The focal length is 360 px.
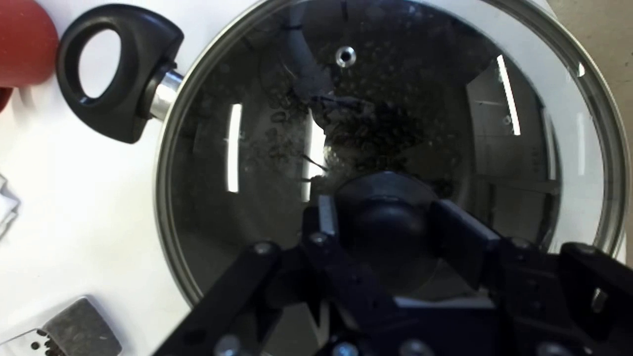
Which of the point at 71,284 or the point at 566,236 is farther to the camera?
the point at 71,284

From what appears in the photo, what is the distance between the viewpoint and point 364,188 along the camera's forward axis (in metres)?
0.166

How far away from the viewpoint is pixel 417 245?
152 millimetres

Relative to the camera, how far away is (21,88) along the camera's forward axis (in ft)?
1.088

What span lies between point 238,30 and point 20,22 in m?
0.209

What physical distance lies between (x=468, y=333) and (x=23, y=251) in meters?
0.451

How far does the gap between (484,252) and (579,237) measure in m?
0.117

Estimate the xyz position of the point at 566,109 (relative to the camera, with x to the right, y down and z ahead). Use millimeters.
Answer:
(134, -37, 194)

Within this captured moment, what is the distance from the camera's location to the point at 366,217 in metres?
0.153

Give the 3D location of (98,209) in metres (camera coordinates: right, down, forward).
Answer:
(-0.217, 0.031, 0.361)

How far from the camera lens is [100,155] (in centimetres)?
34.5

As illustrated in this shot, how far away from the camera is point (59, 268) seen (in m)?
0.384

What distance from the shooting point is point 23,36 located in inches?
10.95

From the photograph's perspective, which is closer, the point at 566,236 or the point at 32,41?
the point at 566,236

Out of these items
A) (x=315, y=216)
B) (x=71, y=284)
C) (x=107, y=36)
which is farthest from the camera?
(x=71, y=284)

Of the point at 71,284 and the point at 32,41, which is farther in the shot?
the point at 71,284

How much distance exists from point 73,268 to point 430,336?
41.9 centimetres

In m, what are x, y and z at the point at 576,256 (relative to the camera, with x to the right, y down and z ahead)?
(0.083, 0.025, 0.116)

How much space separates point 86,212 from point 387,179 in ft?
1.081

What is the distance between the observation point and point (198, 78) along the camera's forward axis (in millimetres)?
191

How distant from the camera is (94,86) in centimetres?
32.9

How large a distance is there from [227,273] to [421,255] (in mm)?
85

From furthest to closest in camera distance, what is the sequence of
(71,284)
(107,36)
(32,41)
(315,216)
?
(71,284) > (107,36) > (32,41) > (315,216)
